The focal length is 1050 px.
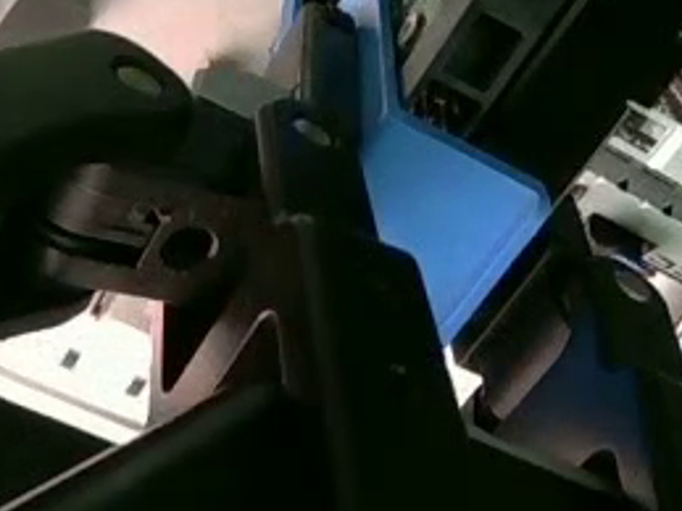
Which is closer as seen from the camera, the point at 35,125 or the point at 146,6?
the point at 35,125

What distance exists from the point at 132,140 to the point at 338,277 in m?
0.03

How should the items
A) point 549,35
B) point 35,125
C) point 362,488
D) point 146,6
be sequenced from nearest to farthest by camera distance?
point 362,488, point 35,125, point 549,35, point 146,6

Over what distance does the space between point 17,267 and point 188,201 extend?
0.061 ft

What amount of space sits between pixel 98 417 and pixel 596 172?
14.07 inches

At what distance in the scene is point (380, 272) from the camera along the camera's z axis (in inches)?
3.82

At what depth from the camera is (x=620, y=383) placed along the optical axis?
10.9 cm

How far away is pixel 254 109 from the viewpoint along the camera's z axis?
124 millimetres

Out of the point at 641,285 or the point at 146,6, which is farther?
the point at 146,6

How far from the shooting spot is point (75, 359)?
0.58 meters

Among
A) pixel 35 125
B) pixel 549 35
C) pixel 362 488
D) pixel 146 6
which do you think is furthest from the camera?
pixel 146 6

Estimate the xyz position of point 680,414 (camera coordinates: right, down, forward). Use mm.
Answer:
(33, 15, 101)

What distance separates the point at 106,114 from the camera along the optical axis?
0.335 feet

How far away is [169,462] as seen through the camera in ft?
0.25

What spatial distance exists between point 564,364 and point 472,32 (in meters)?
0.04

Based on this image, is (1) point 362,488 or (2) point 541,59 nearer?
(1) point 362,488

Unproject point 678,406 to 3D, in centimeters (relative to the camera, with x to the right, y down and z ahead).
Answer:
(3.3, 1.5, 10.2)

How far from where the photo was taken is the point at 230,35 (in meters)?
0.46

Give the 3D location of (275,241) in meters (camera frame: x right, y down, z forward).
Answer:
(-0.006, -0.001, 0.101)

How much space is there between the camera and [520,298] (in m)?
0.14

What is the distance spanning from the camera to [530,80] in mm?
133

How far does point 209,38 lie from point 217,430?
1.317 ft
